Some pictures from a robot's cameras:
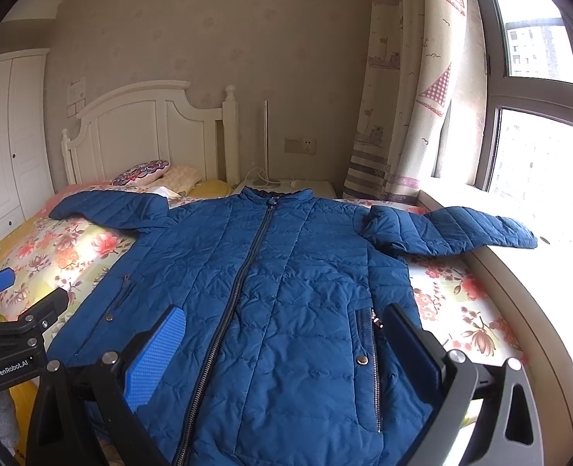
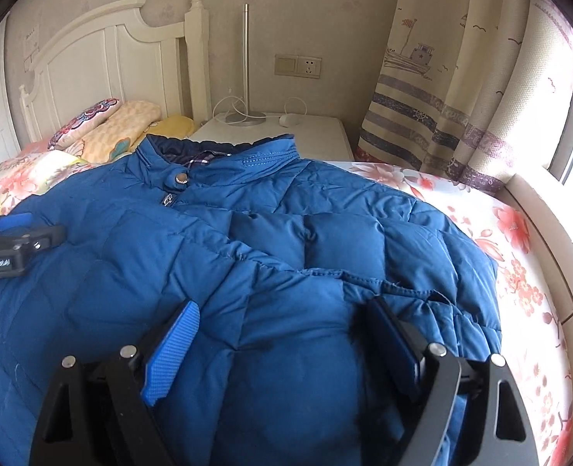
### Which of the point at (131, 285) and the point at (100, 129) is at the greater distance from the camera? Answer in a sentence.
Given the point at (131, 285) and the point at (100, 129), the farther one from the lens is the point at (100, 129).

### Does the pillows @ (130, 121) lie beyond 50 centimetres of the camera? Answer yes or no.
yes

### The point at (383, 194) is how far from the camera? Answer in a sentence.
From the viewpoint of this photo, the point at (383, 194) is 19.4 centimetres away.

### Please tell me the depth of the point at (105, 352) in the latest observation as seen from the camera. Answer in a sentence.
The depth of the point at (105, 352) in the latest observation is 8.1 centimetres.

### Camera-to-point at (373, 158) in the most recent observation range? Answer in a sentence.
The depth of the point at (373, 158) in the most recent observation is 62.2 centimetres.

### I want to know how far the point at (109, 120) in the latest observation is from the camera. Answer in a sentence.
The point at (109, 120) in the latest observation sits 64.5 centimetres from the camera.

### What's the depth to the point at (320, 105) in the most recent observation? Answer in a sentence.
The camera sees the point at (320, 105) in the most recent observation at a depth of 83.6 centimetres.

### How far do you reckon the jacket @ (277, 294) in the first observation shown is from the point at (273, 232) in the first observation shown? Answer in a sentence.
The 3D distance between the jacket @ (277, 294) in the first observation shown and the point at (273, 232) in the first observation shown comes to 18.4 centimetres.

